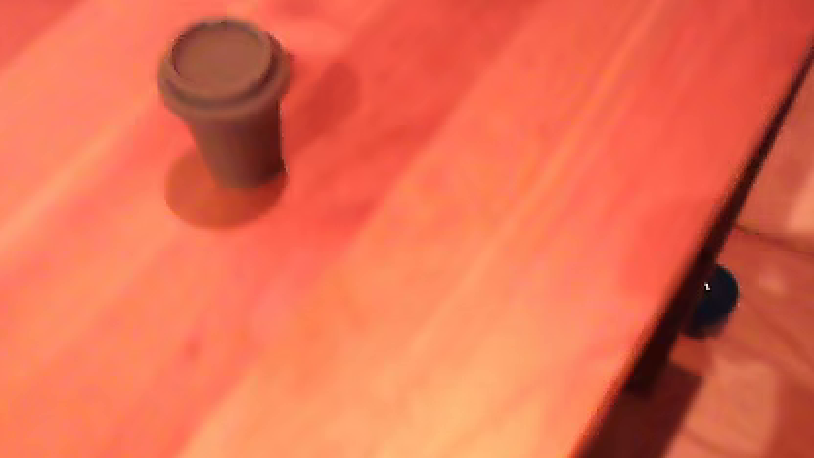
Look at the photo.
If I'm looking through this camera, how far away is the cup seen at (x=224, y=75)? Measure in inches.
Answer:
approx. 9.4 inches
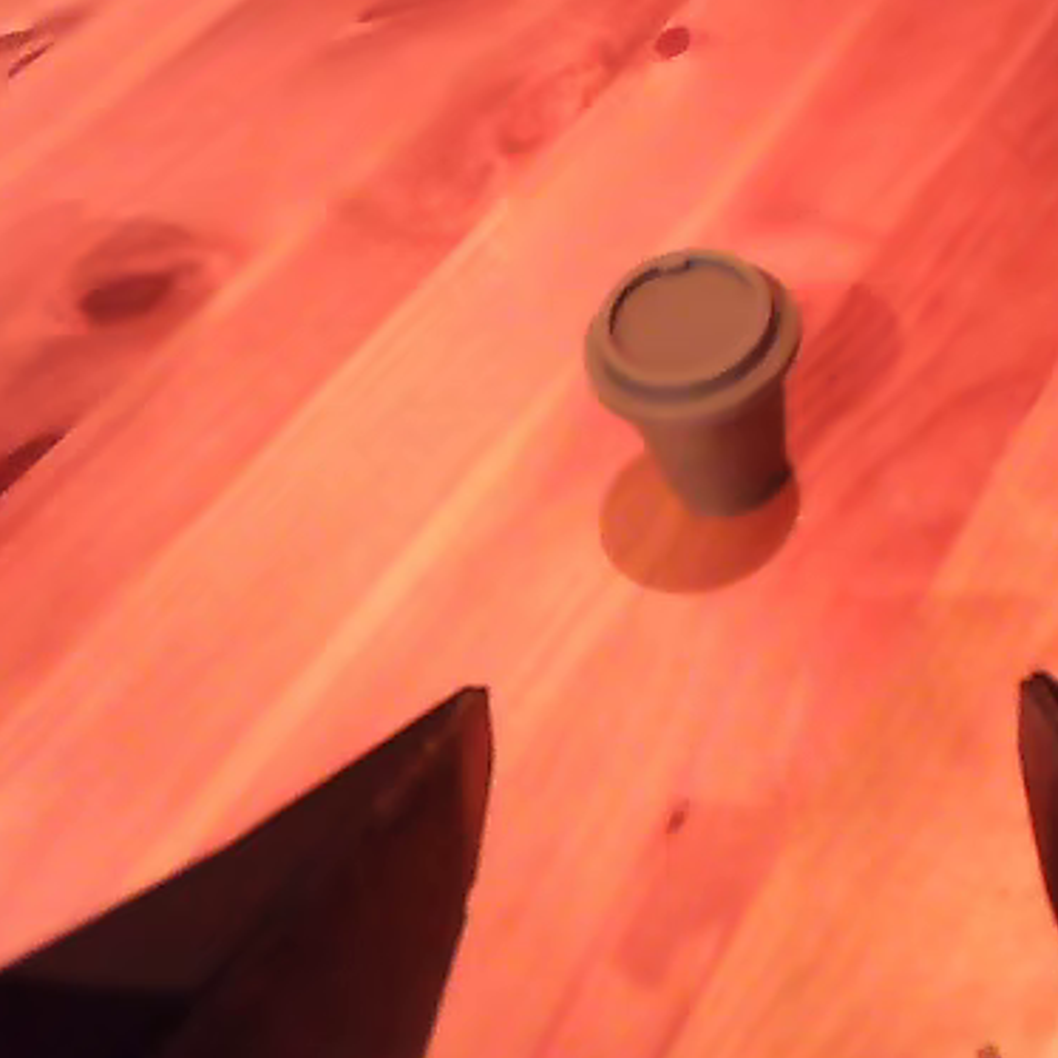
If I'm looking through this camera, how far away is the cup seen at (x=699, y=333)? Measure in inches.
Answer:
approx. 8.1 inches
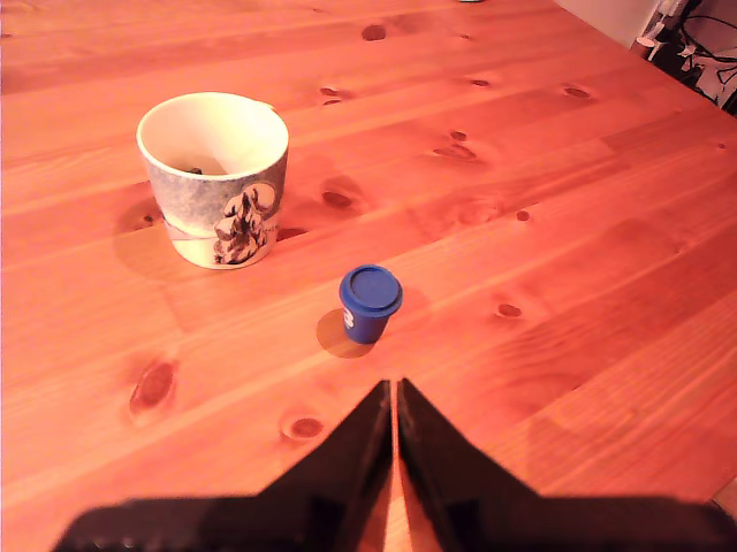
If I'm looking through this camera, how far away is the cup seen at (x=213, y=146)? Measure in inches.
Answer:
approx. 13.5 inches
